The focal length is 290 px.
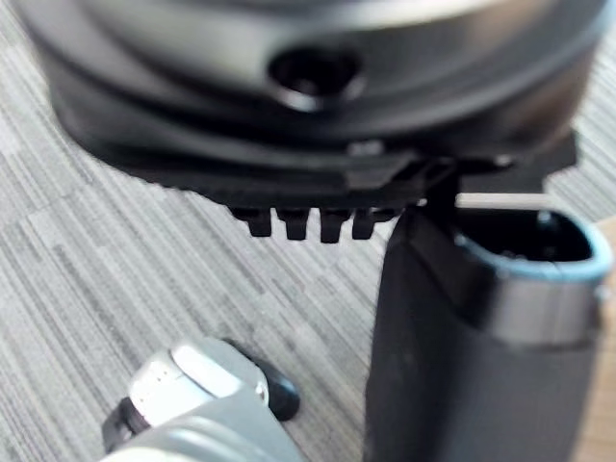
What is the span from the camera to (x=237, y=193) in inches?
2.28

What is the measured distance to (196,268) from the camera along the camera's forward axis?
578mm

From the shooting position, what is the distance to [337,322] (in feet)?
1.93

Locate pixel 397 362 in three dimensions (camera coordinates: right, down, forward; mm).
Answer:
(19, 28, 72)

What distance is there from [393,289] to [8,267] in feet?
2.46

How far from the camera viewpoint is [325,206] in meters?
0.07

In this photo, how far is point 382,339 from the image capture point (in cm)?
8.1

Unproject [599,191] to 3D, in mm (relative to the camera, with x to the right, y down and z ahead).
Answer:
(821, -180, 833)

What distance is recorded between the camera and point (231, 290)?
57.4 cm

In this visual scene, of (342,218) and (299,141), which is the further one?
(342,218)

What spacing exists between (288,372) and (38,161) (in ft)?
2.27

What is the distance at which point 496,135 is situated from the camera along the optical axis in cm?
4.4

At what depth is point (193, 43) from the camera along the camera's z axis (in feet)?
0.16

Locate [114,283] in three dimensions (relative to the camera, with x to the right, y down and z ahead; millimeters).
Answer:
(-397, 62, 542)

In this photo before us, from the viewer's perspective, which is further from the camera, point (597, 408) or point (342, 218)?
point (597, 408)

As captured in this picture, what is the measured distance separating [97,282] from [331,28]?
0.66 metres

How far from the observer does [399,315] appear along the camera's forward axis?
0.237 ft

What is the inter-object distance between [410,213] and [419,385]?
0.127ft

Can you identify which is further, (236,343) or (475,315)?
(236,343)

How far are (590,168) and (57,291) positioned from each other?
4.572ft

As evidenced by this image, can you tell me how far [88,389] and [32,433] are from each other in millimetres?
100

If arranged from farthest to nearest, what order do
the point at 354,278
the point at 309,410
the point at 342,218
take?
the point at 354,278 → the point at 309,410 → the point at 342,218

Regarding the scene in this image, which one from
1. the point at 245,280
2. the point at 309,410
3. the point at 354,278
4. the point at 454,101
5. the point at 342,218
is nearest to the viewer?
the point at 454,101
